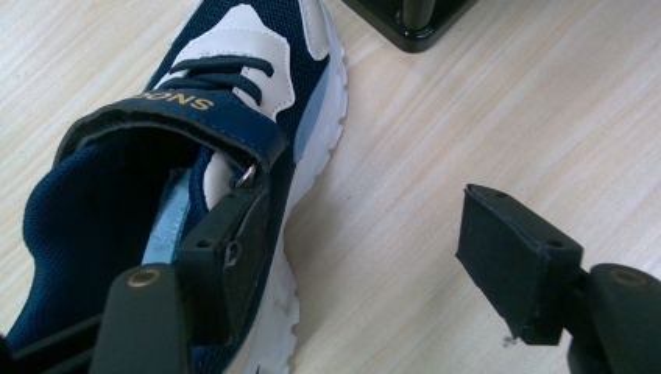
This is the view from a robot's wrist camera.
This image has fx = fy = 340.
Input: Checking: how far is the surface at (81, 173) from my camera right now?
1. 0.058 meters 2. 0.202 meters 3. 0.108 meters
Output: 3
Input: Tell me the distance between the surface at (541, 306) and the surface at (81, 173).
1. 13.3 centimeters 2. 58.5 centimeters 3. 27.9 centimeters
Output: 1
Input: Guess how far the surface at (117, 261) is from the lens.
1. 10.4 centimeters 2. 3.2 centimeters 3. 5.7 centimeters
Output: 1
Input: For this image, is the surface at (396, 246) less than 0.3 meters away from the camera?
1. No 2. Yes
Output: 2
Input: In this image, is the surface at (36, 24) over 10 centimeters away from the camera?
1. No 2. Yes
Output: 2
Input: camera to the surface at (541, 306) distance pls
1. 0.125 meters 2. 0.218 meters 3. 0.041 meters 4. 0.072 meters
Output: 4
